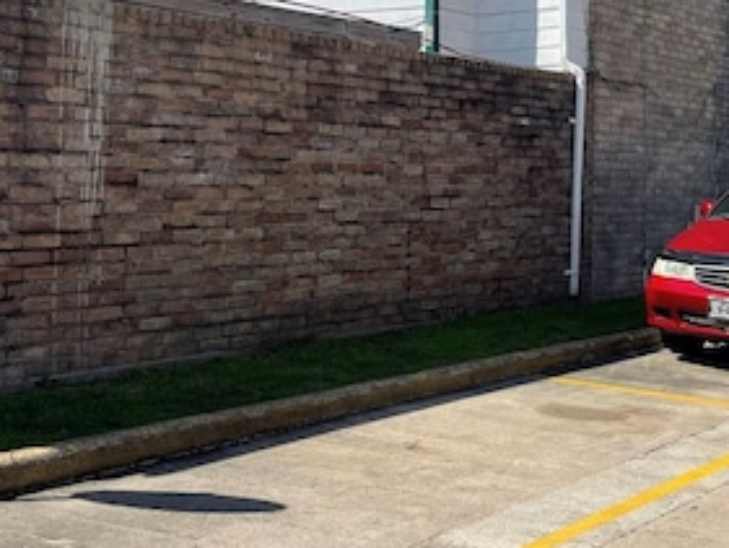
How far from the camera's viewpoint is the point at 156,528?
18.1 feet

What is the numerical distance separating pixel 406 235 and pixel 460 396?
227 cm

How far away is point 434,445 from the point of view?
7024 mm

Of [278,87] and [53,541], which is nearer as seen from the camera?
[53,541]

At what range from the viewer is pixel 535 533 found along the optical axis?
5.30 metres

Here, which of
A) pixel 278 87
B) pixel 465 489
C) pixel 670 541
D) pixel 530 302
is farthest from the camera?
pixel 530 302

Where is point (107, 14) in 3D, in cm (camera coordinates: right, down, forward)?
(-167, -171, 799)

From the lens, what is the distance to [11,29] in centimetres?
751

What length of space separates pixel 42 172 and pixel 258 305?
2.06 meters

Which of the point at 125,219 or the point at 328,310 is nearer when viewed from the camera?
the point at 125,219

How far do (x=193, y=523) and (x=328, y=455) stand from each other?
4.46 feet

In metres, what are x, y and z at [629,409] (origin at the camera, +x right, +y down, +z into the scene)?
(1.83, 0.94, 8.00)

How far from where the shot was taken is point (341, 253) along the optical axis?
980 cm

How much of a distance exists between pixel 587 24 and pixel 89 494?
8370mm

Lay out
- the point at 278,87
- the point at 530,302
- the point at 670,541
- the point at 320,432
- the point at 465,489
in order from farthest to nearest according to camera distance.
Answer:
the point at 530,302 > the point at 278,87 > the point at 320,432 > the point at 465,489 > the point at 670,541

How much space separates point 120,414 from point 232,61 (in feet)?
9.61

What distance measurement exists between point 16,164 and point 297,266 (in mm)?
2492

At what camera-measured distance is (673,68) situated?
14.0 metres

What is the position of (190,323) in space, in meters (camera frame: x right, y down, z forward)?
(-1.22, 0.35, 8.71)

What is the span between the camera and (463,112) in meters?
10.9

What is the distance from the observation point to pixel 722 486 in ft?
19.5

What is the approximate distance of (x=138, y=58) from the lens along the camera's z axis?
8.19 m

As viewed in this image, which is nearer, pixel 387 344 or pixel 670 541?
pixel 670 541
